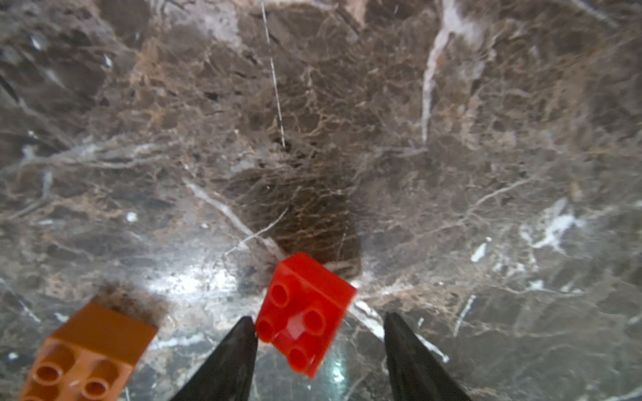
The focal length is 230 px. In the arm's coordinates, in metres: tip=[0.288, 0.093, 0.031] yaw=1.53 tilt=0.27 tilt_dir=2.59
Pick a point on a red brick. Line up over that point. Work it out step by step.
Red brick: pixel (306, 312)
Going straight down, the gripper lands at: (321, 328)
Gap right in the picture ~ -0.007 m
Gap up in the picture ~ 0.013 m
Picture right, in the arm's axes = (cos(yaw), sin(yaw)) = (cos(1.53), sin(1.53)) = (0.041, 0.999)
Picture up, in the arm's axes = (-sin(yaw), cos(yaw)) = (-0.999, 0.041)
Move = gap right * picture right + gap up * picture up = -0.007 * (0.041, 0.999) + 0.013 * (-0.999, 0.041) = (-0.013, -0.006) m
Goal = tip + move = (0.288, 0.093) + (-0.013, -0.006) = (0.275, 0.087) m
Length of the move = sqrt((-0.013)**2 + (-0.006)**2) = 0.014 m
Lined up before the move (within 0.02 m)? 0.014 < 0.02, so yes
